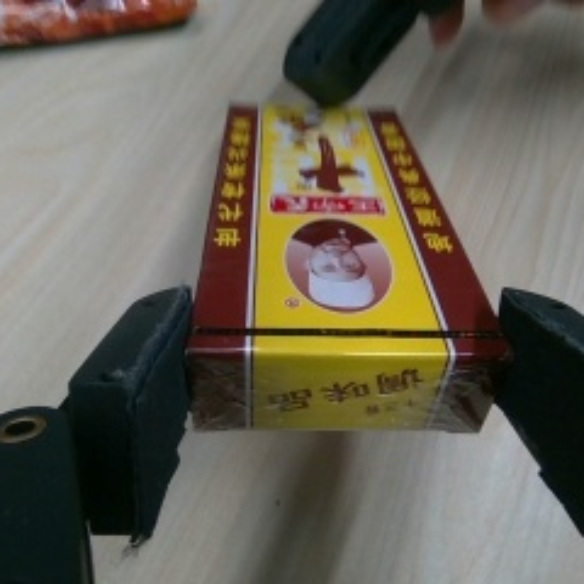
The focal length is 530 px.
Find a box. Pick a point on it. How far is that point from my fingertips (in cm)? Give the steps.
Where the fingertips would meet: at (344, 327), depth ≈ 11.4 cm
Box: at (346, 339), depth ≈ 8.1 cm
Forward = object depth − fingertip depth = 8.1 − 11.4 = -3.3 cm
Right of the fingertips ≈ -0.2 cm
Down from the fingertips ≈ 0.0 cm
Distance = √(forward² + right² + down²) = √((-3.3)² + (-0.2)² + 0.0²) = 3.3 cm
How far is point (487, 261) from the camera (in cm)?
18.4
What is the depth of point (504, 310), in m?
0.085
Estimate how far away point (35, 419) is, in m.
0.063
